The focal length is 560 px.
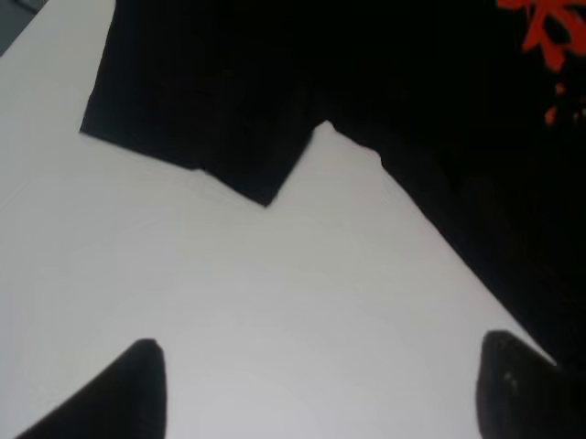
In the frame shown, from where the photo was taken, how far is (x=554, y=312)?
0.314 m

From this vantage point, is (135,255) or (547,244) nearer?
(547,244)

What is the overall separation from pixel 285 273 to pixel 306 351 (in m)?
0.052

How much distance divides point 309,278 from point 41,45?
0.942 feet

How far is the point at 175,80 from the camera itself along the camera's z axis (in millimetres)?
401

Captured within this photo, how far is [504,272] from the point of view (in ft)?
1.058

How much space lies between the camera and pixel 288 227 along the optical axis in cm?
36.6

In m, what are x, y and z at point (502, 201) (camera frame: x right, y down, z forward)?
(0.122, -0.009, 0.326)

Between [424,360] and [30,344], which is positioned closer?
[424,360]

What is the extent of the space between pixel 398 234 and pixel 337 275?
0.153ft

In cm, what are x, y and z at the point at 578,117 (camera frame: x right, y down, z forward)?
(16.1, -5.6, 31.7)

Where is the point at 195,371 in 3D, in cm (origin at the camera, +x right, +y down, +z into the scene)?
(-6.6, 10.6, 38.0)

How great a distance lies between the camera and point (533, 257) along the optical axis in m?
0.319

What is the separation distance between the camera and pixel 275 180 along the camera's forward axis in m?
0.371

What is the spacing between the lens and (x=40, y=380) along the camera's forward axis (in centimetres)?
42.2

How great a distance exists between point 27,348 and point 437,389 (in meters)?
0.303

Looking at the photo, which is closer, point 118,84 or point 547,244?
point 547,244

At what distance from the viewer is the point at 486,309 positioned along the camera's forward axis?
0.323 metres

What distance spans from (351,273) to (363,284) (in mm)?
11

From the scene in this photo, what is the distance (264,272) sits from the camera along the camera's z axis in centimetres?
36.9

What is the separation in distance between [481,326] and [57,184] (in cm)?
32.1
